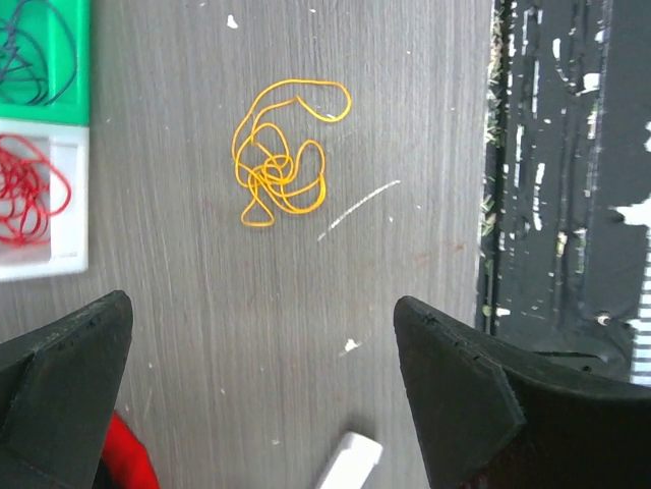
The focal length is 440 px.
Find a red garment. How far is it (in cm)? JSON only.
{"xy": [123, 453], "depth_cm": 42.7}
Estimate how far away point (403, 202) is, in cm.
34.9
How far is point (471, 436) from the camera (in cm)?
9.2
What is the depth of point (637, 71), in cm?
30.1
